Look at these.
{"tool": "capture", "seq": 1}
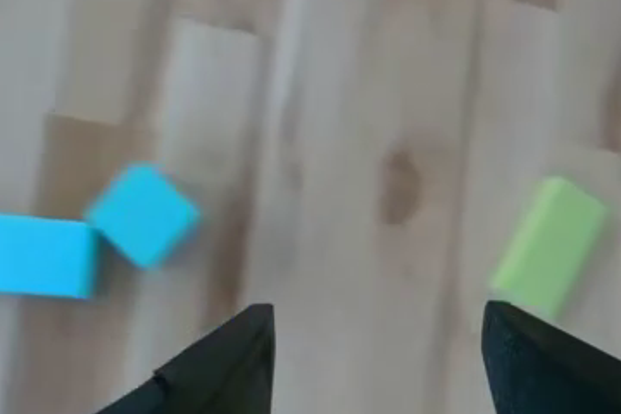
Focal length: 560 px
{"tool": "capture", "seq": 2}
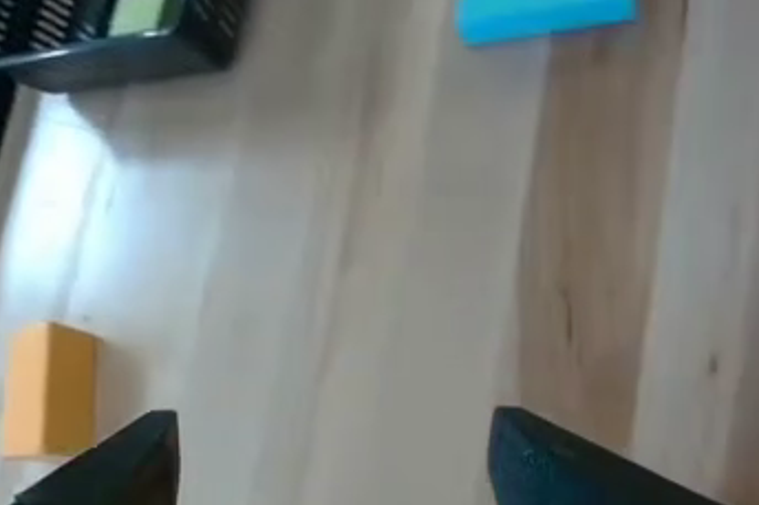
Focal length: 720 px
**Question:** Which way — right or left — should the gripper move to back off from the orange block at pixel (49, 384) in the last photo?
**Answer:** Right

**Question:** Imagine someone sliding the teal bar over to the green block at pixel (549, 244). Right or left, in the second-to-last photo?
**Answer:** Right

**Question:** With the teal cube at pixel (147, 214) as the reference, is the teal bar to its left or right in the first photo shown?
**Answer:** Left

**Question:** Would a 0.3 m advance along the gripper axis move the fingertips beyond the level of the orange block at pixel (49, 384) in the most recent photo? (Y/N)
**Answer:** Y

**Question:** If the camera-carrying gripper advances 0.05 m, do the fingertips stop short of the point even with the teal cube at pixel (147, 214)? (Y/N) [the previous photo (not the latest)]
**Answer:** Y

